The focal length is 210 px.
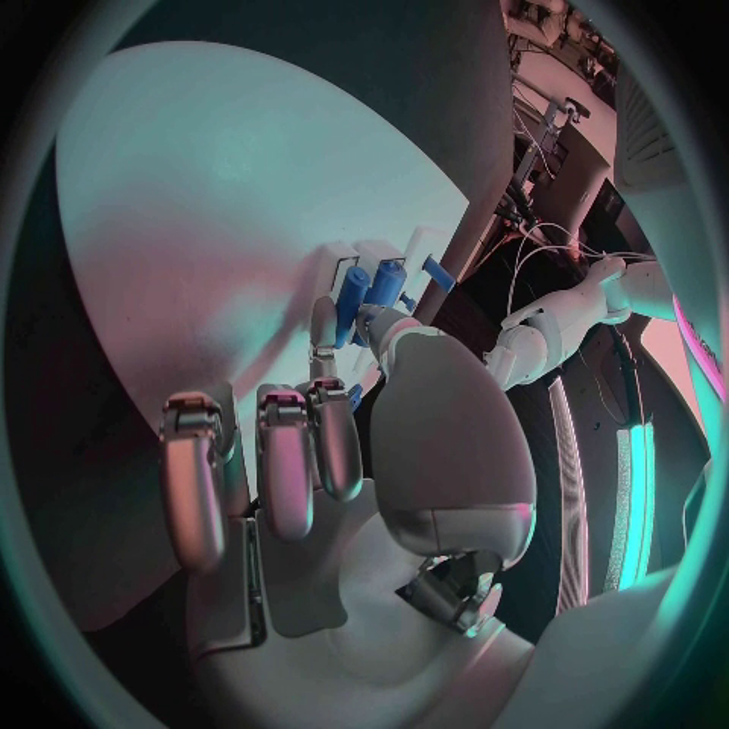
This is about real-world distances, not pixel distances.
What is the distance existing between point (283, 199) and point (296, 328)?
0.070 metres

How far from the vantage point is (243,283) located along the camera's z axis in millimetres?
81

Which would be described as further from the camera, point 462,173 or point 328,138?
point 462,173

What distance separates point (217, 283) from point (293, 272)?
4.1cm

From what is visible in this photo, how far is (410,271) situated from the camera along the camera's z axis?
0.209 m

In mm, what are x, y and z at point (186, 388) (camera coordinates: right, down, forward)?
(-86, 10, 81)

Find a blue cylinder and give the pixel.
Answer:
(353, 296)

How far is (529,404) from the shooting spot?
5.508 feet

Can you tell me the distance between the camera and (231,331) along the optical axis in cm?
9.0

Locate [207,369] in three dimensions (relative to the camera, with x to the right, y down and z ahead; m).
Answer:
(-0.077, 0.002, 0.088)

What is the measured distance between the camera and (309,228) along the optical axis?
0.297ft

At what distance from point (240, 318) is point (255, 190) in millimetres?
49

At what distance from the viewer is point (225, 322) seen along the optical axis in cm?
8.4

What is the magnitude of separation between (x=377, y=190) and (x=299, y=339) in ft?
0.306

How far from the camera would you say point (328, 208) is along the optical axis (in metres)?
0.092

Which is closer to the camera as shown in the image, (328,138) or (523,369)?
(328,138)

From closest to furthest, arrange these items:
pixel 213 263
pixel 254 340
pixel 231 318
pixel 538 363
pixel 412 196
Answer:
pixel 213 263
pixel 231 318
pixel 254 340
pixel 412 196
pixel 538 363

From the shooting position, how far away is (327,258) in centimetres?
10.7
